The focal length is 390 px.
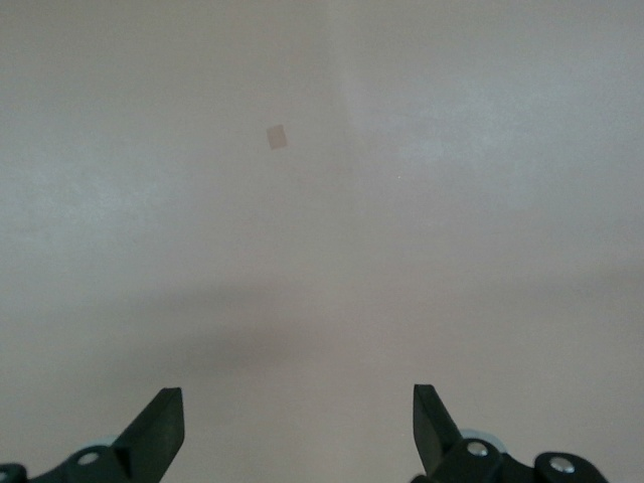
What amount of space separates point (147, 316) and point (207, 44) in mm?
393

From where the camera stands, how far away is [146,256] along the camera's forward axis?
561mm

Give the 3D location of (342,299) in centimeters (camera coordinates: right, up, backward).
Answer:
(2.5, -7.7, -56.0)

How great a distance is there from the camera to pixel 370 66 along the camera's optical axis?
0.523 m

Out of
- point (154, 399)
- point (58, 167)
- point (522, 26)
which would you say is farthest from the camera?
point (58, 167)

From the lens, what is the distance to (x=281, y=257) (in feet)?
1.824

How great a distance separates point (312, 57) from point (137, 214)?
0.329m

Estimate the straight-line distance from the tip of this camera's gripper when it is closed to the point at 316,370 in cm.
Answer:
42.7

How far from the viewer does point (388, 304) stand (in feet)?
1.834

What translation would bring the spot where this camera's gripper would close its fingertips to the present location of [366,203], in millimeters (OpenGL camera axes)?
(68, 121, -380)

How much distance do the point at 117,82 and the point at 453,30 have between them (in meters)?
0.463

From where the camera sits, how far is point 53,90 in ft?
1.768

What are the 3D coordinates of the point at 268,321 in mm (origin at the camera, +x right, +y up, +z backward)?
(-83, -110, -567)

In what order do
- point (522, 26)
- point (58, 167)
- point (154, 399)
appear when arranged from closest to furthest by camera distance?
1. point (154, 399)
2. point (522, 26)
3. point (58, 167)

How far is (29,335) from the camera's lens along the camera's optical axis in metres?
0.579

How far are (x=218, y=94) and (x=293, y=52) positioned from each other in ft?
0.380

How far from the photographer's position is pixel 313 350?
57.0cm

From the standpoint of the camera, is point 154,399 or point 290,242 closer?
point 154,399

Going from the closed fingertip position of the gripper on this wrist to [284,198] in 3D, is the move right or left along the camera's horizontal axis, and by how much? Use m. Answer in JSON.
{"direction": "left", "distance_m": 0.047}

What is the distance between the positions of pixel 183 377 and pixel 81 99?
0.424 m

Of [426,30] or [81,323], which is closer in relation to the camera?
[426,30]

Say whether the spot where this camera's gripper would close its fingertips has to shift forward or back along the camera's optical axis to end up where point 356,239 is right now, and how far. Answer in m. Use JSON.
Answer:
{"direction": "forward", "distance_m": 0.386}

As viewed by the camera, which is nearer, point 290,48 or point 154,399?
point 154,399

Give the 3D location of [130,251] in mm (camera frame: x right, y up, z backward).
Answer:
(-282, -7, -561)

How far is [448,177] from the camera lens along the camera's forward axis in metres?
0.537

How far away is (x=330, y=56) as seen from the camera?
0.523 meters

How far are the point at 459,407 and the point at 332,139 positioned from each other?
1.409 feet
